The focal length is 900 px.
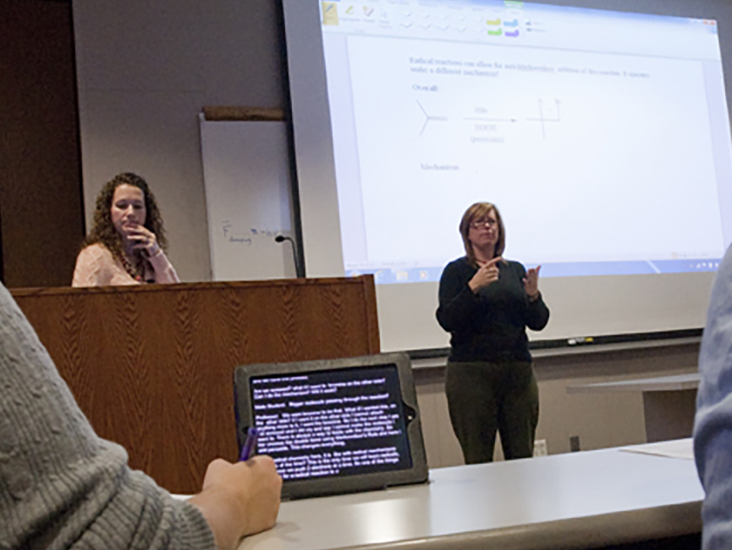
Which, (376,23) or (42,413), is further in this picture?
(376,23)

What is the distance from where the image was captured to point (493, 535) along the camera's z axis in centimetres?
79

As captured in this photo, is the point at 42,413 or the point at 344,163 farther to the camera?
the point at 344,163

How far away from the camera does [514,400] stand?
10.3ft

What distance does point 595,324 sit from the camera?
401 centimetres

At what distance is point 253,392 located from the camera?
3.73 feet

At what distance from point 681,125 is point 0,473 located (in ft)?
13.4

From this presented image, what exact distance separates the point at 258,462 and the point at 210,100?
3.11 metres

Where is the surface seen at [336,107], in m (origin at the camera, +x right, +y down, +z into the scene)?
(-0.12, -0.69, 3.69)

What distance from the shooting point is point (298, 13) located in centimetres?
371

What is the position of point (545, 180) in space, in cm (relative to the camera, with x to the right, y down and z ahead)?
(79, -41, 392)

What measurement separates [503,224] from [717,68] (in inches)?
70.0

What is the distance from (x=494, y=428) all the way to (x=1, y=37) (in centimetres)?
290

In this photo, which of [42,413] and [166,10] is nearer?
[42,413]

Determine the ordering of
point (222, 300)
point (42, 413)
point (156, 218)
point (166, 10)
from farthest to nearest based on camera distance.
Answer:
point (166, 10) > point (156, 218) > point (222, 300) > point (42, 413)

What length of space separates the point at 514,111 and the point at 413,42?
0.54 m

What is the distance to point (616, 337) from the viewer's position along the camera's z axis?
4052mm

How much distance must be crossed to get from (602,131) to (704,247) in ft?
2.56

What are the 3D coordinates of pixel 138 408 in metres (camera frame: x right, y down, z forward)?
(-0.49, 0.29, 1.96)

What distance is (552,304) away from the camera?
3923mm

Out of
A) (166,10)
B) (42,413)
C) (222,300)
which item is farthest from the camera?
(166,10)

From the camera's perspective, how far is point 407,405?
3.80 ft

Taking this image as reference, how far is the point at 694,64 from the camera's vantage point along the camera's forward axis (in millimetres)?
4314
